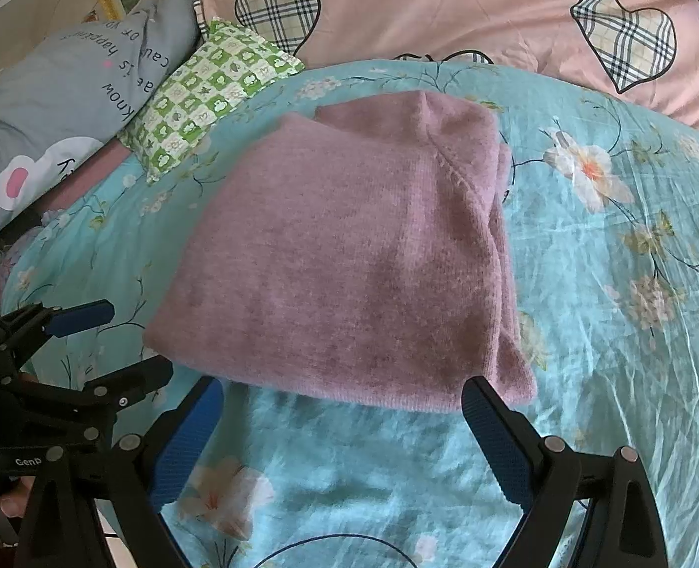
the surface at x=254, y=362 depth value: 13.8 centimeters.
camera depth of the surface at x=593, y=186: 21.9 centimeters.
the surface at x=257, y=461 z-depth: 13.9 centimeters.
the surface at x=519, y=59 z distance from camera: 31.5 centimeters.
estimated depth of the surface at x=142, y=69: 38.0 centimeters.
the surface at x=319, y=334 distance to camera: 13.9 centimeters.
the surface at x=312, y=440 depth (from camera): 14.6 centimeters.
